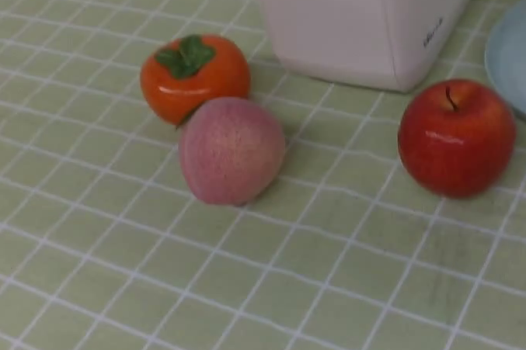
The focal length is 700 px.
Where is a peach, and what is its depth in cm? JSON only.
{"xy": [231, 150], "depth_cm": 49.6}
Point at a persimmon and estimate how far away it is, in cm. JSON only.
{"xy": [196, 72], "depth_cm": 56.8}
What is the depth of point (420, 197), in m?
0.515
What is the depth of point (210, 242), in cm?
53.1
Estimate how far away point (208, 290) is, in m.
0.502
